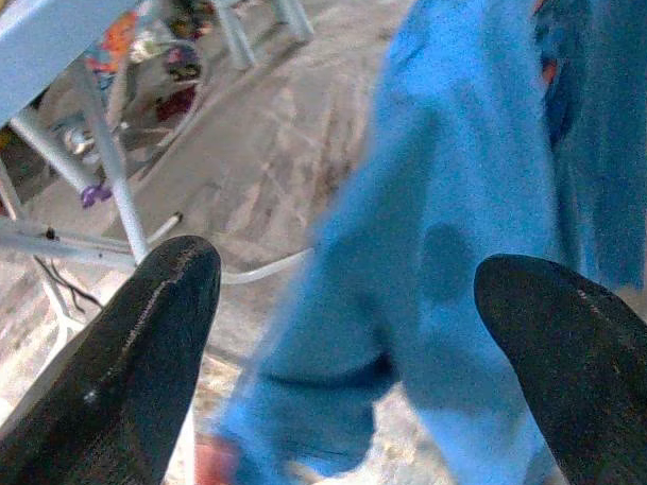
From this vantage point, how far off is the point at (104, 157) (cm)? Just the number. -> 59.5
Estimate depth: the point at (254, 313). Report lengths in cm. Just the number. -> 97.6
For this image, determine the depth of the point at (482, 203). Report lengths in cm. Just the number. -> 14.8
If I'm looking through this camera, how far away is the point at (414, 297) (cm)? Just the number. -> 14.9
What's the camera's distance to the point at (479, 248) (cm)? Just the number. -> 15.0
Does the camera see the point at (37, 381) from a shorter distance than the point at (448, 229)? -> yes
